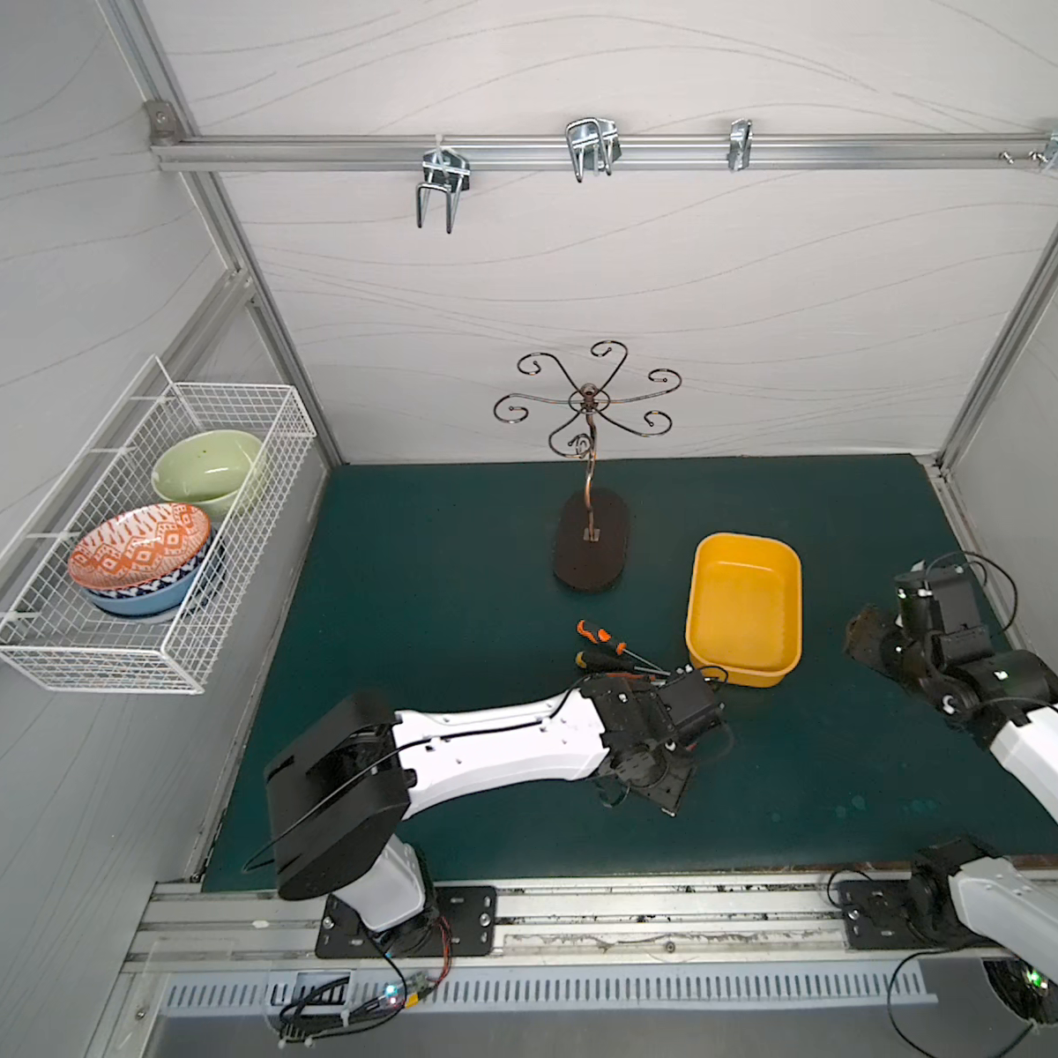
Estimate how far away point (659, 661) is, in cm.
95.9
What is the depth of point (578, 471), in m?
0.966
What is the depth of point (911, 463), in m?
1.255
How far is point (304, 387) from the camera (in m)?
1.098
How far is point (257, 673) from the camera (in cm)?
100.3
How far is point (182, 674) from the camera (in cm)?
57.6
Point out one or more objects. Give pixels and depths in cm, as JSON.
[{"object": "blue bowl", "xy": [165, 594], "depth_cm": 58.3}, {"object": "copper scroll hook stand", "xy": [575, 436], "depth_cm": 79.6}, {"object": "green ceramic bowl", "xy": [209, 468], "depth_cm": 75.0}, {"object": "orange patterned bowl", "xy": [160, 539], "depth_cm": 65.7}, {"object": "white vent strip", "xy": [759, 985], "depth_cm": 71.6}]
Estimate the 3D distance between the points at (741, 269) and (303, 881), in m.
0.918
